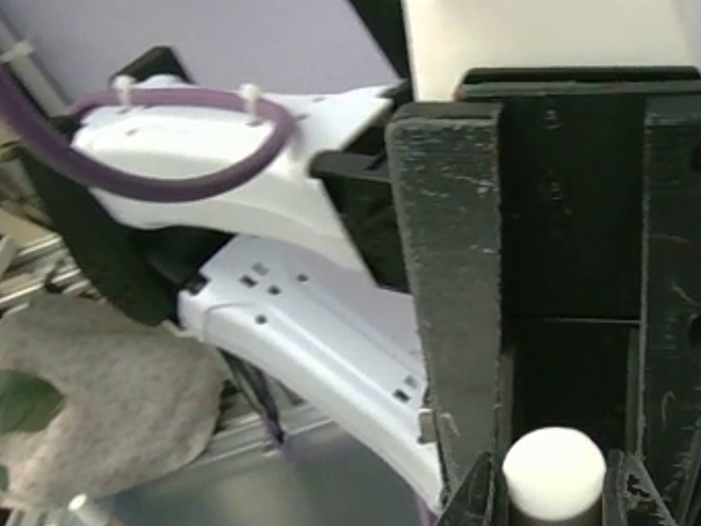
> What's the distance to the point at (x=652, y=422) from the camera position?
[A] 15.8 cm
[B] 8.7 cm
A
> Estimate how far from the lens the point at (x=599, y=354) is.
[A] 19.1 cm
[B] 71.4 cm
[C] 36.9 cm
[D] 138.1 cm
A
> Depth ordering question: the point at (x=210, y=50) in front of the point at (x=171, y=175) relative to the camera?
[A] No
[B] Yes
A
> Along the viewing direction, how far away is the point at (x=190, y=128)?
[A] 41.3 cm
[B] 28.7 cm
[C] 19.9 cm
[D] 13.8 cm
A
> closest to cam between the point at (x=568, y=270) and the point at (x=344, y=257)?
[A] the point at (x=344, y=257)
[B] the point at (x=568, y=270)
B
